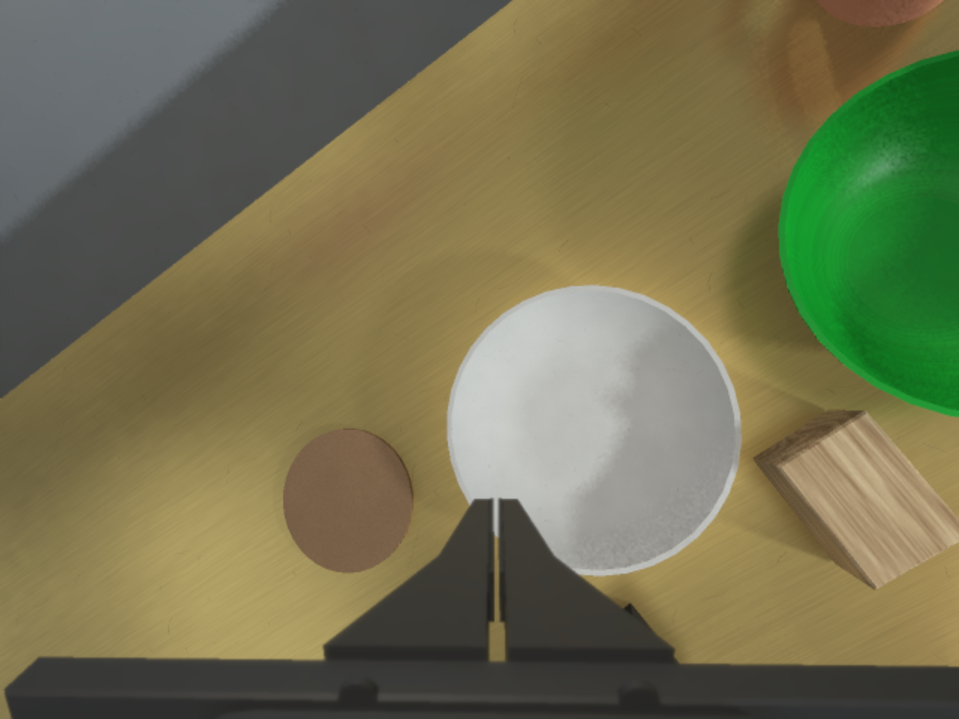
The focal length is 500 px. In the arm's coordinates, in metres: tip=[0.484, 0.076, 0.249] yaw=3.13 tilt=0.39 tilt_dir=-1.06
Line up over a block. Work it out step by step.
Block: pixel (859, 496)
Where the gripper would land: (560, 452)
Error right in the picture ≈ 0.139 m
Error up in the picture ≈ -0.015 m
Picture right, in the arm's axes = (cos(yaw), sin(yaw)) = (cos(3.13), sin(3.13)) = (-1.000, 0.012)
Picture up, in the arm's axes = (-sin(yaw), cos(yaw)) = (-0.012, -1.000)
Move = error right * picture right + error up * picture up = 0.139 * (-1.000, 0.012) + (-0.015) * (-0.012, -1.000) = (-0.139, 0.017) m
Target = tip + move = (0.484, 0.076) + (-0.139, 0.017) = (0.345, 0.093) m
Length of the move = sqrt((-0.139)^2 + 0.017^2) = 0.140 m
Already lined up (within 0.02 m)? 0.140 >= 0.02, so no
